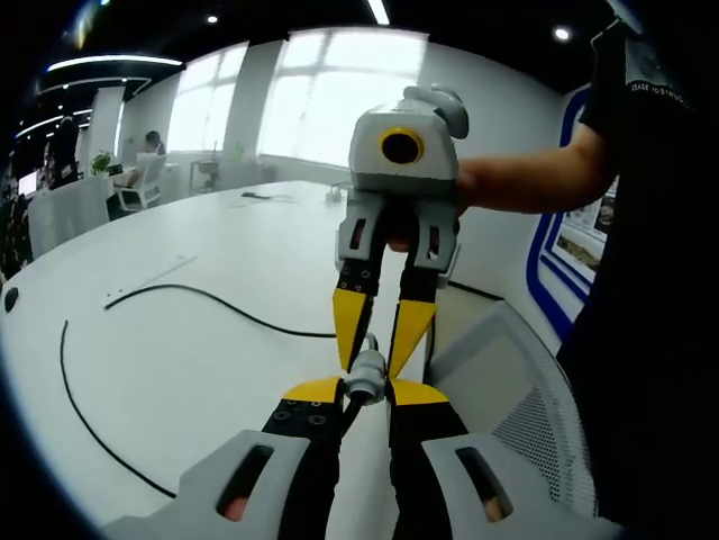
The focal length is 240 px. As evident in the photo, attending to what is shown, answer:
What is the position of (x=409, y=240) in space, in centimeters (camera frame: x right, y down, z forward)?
(3.8, -2.7, 19.4)

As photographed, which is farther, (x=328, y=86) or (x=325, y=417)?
(x=328, y=86)

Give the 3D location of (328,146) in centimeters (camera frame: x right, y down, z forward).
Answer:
(-39.7, -140.9, 237.3)

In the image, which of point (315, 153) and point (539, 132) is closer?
point (539, 132)

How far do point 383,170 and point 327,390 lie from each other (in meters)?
0.136

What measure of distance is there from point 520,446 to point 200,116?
470.2 centimetres

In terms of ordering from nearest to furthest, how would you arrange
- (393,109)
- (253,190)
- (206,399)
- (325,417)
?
1. (325,417)
2. (393,109)
3. (206,399)
4. (253,190)

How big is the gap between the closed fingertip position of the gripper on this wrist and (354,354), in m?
0.023

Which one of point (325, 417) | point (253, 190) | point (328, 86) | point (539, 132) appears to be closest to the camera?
point (325, 417)

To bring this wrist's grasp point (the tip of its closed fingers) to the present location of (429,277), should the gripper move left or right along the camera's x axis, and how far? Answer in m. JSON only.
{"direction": "right", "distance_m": 0.037}

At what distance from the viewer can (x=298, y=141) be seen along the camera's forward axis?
7.996ft

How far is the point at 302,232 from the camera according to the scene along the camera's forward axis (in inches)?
31.99

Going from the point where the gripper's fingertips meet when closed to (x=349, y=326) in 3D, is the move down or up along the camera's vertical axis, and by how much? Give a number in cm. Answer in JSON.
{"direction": "up", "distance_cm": 2.7}

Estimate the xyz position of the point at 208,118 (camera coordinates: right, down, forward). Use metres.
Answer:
(-2.490, -2.467, 2.588)

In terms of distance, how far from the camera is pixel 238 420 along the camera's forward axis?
0.213 meters

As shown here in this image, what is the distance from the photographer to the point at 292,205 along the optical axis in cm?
115.0

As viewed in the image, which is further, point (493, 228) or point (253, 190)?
point (493, 228)

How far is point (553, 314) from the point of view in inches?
56.55

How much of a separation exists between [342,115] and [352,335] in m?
2.721

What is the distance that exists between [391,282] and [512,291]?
2132 mm

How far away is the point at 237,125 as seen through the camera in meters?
2.508

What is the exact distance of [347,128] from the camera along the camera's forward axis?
2.237 meters

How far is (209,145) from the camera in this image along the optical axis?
2749mm

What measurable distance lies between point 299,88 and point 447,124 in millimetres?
3082

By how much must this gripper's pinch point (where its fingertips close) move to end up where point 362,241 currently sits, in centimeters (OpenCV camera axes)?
(-0.5, -8.0, 4.6)

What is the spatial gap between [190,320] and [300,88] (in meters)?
3.006

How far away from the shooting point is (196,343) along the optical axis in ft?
0.944
